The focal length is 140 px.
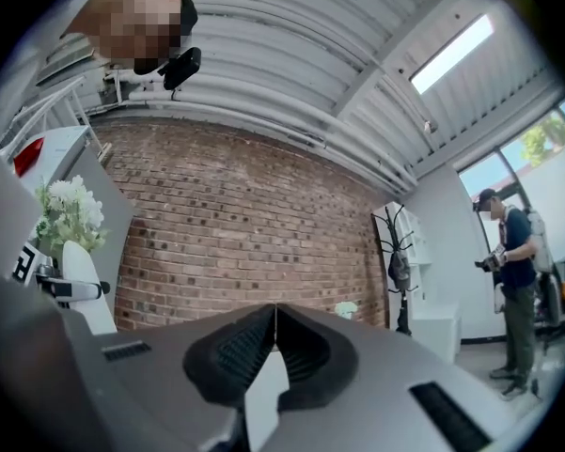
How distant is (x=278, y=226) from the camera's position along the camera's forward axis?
3.262ft

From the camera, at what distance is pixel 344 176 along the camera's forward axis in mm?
1630

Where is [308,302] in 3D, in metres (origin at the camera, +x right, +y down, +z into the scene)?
(0.182, 0.517, 0.880)

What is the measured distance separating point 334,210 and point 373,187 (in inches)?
45.60

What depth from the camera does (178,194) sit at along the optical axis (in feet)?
2.553

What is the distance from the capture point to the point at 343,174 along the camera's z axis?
1.634 meters

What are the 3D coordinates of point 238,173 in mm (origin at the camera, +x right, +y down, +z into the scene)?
(-336, -406, 1019)

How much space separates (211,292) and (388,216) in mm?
1463

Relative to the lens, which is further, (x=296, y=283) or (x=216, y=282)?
(x=296, y=283)

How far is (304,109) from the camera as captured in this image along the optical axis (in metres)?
1.035

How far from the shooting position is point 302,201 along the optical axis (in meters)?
1.171

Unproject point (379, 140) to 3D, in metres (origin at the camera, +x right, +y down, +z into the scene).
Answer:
(1.393, -1.232, 1.639)

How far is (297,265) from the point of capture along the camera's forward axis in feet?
3.102

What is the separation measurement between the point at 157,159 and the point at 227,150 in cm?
55.5

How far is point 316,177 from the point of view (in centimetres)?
137.5

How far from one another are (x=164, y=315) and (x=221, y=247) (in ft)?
1.647

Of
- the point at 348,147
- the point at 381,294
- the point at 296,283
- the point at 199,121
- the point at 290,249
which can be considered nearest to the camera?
the point at 296,283

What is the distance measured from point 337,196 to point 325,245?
23.07 inches

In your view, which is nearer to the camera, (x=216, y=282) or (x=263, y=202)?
(x=216, y=282)

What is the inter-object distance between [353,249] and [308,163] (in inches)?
38.51

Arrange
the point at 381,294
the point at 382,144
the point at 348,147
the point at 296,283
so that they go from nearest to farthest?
the point at 296,283 → the point at 381,294 → the point at 348,147 → the point at 382,144

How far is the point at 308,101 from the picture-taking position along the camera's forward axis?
126.7cm

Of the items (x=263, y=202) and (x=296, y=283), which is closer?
(x=296, y=283)
